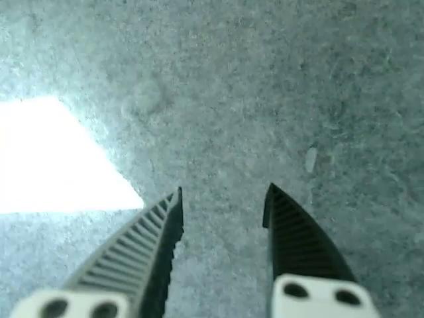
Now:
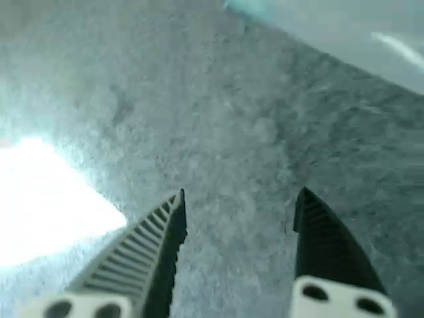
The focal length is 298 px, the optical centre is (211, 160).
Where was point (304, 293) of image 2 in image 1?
on the gripper
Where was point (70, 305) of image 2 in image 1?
on the gripper
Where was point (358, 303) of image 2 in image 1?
on the gripper
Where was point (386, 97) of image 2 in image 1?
[406, 172]
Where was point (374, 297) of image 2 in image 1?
on the gripper
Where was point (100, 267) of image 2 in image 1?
on the gripper
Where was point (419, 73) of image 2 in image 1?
out of view
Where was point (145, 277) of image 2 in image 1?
on the gripper
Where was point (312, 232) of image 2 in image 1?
on the gripper
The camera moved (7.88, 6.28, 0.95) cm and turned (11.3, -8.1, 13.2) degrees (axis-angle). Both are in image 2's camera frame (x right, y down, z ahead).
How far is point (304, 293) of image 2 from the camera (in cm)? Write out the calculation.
Same point in image 1: it moves with the camera, so can't triangulate
Depth by eye ≈ 7.7 cm
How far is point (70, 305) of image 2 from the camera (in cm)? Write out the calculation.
Same point in image 1: it moves with the camera, so can't triangulate
Depth by eye ≈ 7.4 cm
